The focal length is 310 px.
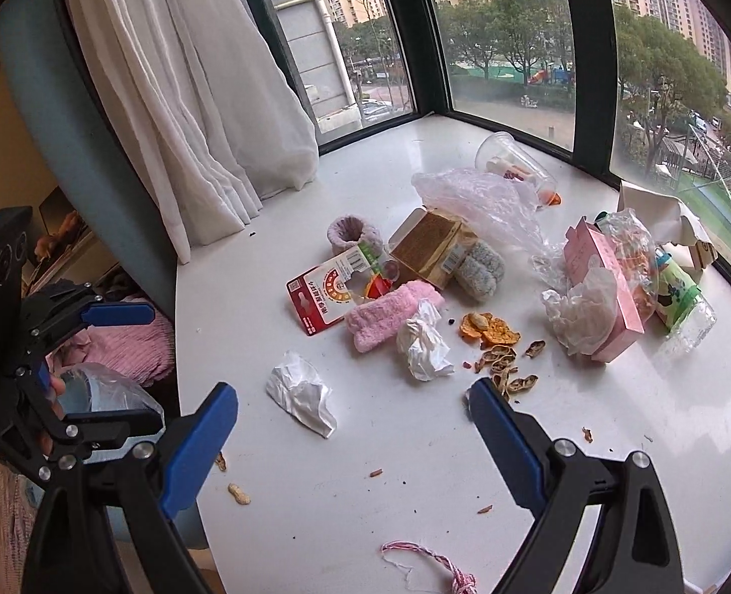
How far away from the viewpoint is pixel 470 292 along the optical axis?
0.34 m

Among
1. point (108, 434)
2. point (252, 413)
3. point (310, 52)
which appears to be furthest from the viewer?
point (310, 52)

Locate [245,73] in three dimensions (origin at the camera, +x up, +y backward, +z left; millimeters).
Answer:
(399, -407, 206)

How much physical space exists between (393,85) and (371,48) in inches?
5.14

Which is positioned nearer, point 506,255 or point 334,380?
point 334,380

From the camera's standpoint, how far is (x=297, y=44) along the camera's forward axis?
53.5 cm

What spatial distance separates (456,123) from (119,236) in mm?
866

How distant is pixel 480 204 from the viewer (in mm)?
280

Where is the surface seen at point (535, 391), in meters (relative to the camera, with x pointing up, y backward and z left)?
(-0.090, -0.254, -0.165)

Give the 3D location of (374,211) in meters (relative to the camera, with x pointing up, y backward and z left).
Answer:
(0.143, -0.503, -0.016)

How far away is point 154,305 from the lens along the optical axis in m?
0.63

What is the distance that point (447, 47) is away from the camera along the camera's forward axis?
584mm

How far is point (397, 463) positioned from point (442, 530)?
76 mm

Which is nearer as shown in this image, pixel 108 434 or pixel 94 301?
pixel 108 434

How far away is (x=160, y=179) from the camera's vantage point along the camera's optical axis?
17.26 inches

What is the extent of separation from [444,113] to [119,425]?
948 mm

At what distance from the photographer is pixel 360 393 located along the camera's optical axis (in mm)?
300

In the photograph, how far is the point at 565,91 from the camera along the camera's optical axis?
1.319 feet

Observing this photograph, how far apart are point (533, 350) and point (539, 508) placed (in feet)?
0.85

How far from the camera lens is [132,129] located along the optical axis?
0.35 m

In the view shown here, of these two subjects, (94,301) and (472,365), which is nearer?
(94,301)

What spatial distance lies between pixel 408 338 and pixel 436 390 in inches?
2.33

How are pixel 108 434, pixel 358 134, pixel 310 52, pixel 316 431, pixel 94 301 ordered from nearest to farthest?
pixel 108 434, pixel 94 301, pixel 316 431, pixel 310 52, pixel 358 134
